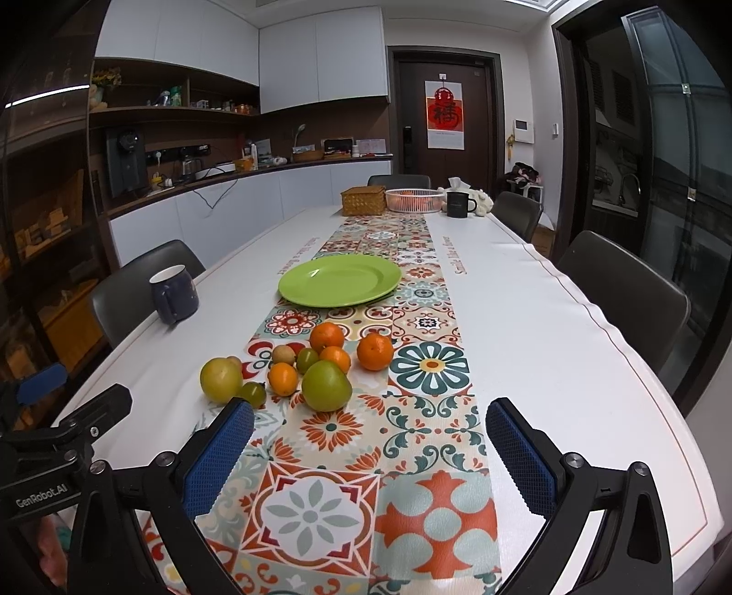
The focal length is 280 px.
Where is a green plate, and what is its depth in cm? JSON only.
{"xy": [341, 279], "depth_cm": 52.1}
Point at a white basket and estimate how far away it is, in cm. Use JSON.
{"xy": [402, 199], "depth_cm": 105.2}
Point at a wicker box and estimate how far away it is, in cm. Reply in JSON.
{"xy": [359, 199], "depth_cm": 102.6}
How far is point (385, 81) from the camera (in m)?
1.52
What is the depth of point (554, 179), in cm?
160.0
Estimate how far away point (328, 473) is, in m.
0.20
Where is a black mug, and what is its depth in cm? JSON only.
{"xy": [174, 290], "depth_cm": 40.4}
